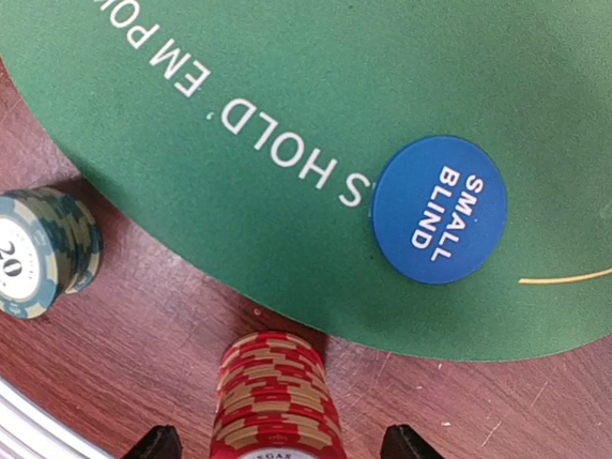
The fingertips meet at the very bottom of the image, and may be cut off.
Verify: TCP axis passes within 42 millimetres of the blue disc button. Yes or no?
No.
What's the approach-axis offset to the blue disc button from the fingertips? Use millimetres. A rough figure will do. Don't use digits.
Forty-one millimetres.
